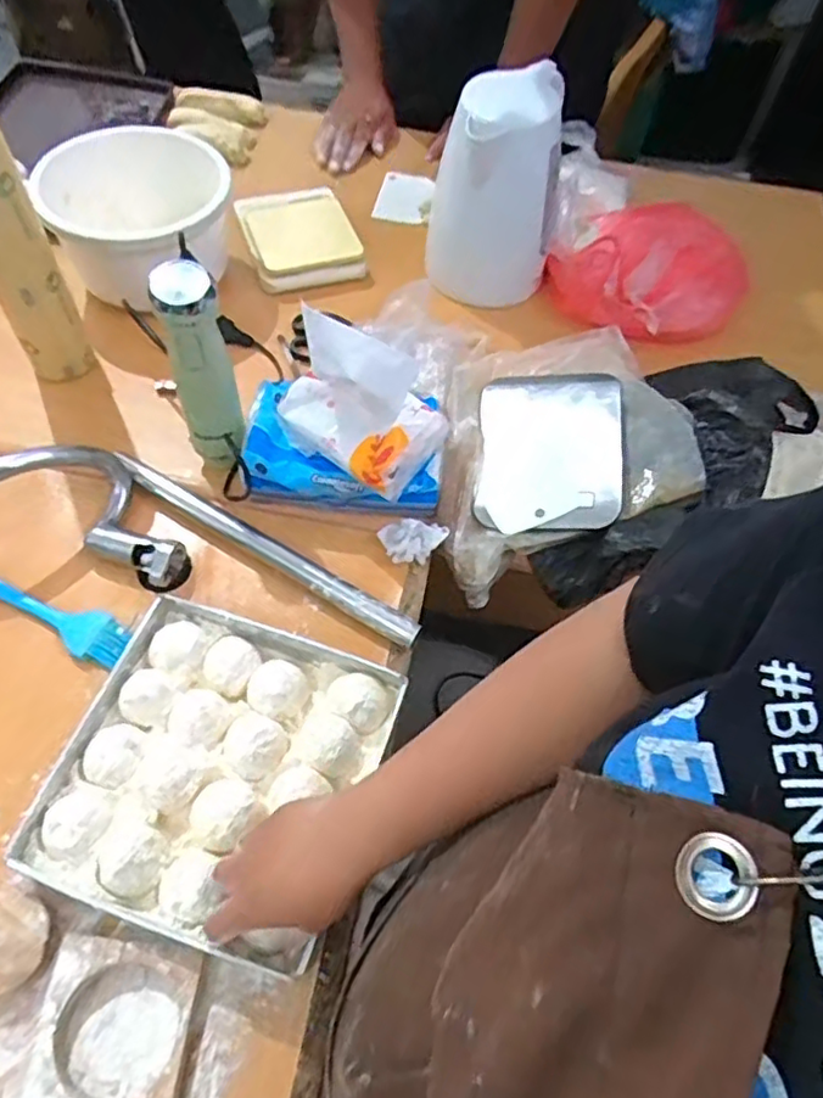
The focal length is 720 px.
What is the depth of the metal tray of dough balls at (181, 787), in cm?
55.3
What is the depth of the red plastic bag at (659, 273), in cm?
87.5
